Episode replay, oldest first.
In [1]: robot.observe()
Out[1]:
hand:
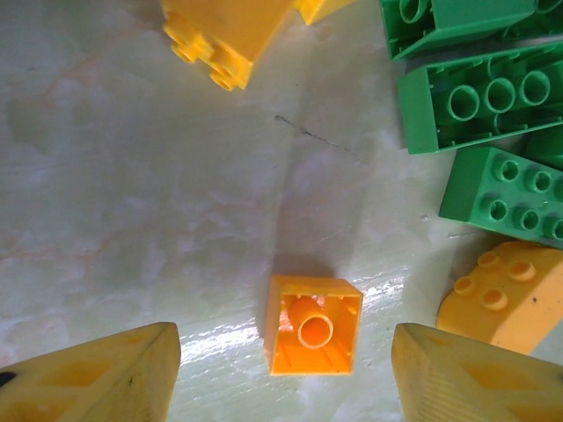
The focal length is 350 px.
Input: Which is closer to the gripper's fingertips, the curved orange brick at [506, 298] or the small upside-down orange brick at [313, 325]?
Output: The small upside-down orange brick.
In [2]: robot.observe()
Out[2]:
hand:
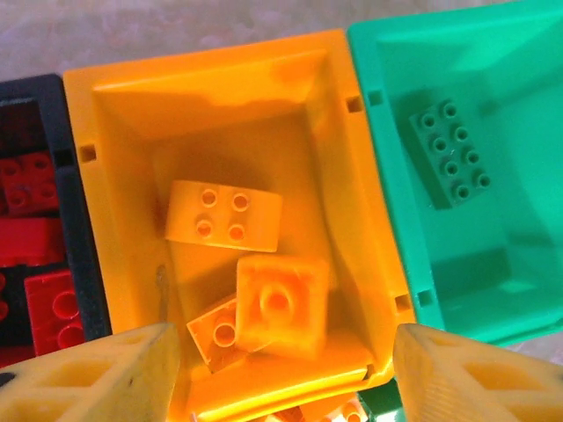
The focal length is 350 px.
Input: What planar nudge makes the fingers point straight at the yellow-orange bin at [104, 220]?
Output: 72 mm to the left / 3 mm up.
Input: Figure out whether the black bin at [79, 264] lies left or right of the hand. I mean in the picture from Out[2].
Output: Left.
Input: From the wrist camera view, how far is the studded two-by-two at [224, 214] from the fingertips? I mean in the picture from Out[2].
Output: 93 mm.
